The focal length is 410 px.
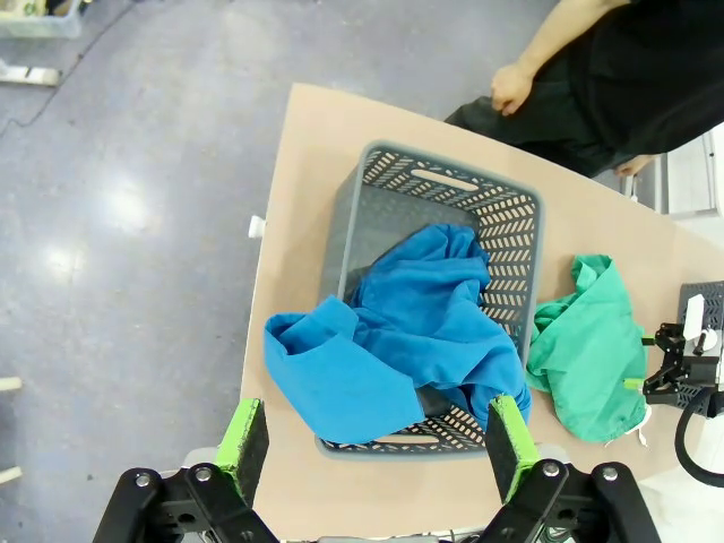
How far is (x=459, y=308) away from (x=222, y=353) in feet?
3.364

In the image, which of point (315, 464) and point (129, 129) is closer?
point (315, 464)

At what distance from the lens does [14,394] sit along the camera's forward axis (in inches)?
40.33

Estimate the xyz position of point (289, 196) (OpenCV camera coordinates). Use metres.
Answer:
(-0.084, -0.091, 0.470)

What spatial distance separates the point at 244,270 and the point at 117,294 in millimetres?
436

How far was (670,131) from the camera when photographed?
59.1 cm

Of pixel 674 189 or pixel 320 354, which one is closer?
pixel 320 354

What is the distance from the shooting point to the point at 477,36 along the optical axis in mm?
1584

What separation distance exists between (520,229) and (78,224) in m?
1.310

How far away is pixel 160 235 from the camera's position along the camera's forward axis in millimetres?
1210

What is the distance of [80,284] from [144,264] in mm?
240

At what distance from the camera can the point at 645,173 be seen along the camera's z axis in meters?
1.955

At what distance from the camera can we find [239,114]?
129.1cm

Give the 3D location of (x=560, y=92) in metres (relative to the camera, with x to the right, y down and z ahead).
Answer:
(0.385, -0.351, 0.676)

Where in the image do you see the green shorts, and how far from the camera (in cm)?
[584,352], 52.3 cm

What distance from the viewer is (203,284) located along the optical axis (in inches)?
49.19

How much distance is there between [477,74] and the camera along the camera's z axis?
1.578 meters
